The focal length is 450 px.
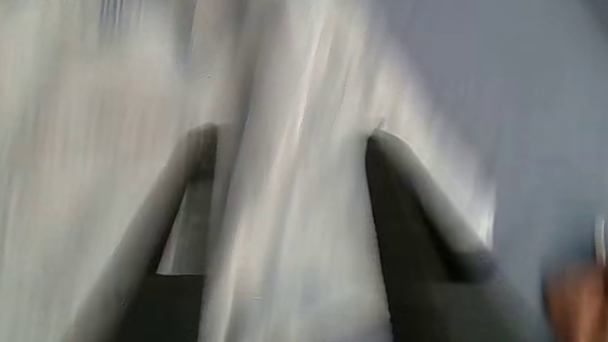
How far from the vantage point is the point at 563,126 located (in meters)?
0.656

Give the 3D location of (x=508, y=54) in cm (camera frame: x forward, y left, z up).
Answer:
(61.4, -26.5, 15.3)

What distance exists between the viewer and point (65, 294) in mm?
314

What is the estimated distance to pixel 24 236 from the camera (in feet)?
1.003

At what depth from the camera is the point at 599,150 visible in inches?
27.00

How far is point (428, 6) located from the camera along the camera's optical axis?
1.816 ft

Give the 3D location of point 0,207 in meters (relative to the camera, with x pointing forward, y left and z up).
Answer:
(0.301, 0.217, -0.027)

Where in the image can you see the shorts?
(87, 142)

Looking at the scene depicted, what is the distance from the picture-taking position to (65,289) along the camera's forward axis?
12.38 inches

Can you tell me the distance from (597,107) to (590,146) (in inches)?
2.38

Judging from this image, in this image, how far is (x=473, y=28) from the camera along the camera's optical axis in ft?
1.913

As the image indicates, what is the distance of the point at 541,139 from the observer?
2.089ft
